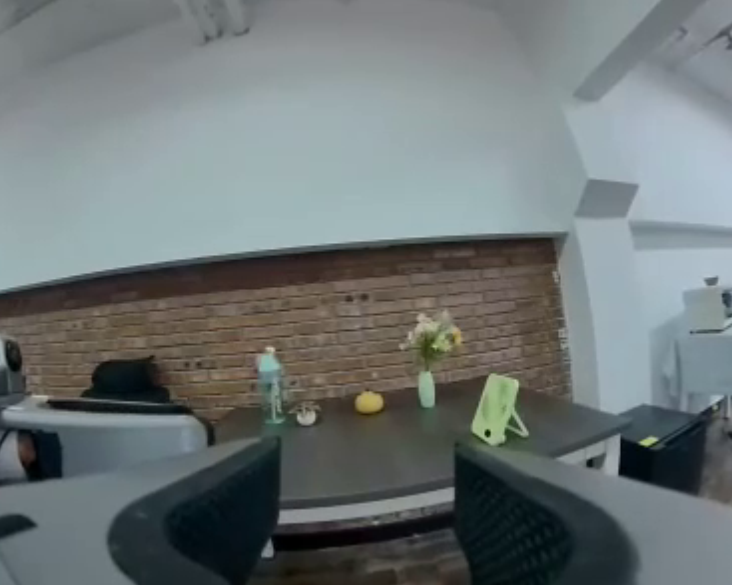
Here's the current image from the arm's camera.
* **range the spot at column 599, row 90 to the desk at pixel column 393, row 486:** 2.0 m
* **true distance the spot at column 469, row 92 to the spot at column 409, row 228:** 0.9 m
* **estimated depth of the desk at pixel column 393, row 486:** 0.5 m
